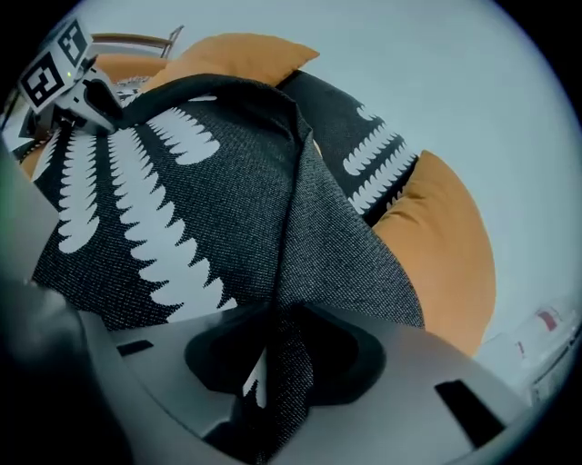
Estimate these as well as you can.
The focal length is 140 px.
camera-to-pixel 320,138 distance: 257 millimeters
straight-line distance pixel 310,123 to pixel 324,133: 41 millimeters
camera-to-pixel 333,162 distance: 262 millimeters
